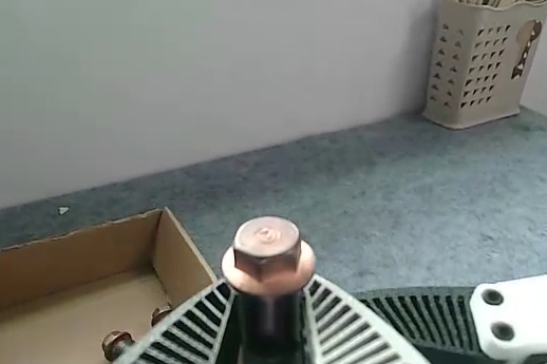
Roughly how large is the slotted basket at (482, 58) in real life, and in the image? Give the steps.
Real size ≈ 15.4 cm
Edges: (476, 124), (494, 7)
Apparent size = sqrt((494 - 476)^2 + (124 - 7)^2) = 118 px
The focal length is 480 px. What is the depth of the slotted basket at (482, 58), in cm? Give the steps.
Distance from the camera = focal length * real size / apparent size = 480 * 15.4 / 118 = 62.6 cm
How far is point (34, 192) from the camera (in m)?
0.474
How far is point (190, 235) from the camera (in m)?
0.438
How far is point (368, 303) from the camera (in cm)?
14.1
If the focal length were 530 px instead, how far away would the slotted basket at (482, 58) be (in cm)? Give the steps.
Distance from the camera = focal length * real size / apparent size = 530 * 15.4 / 118 = 69.2 cm
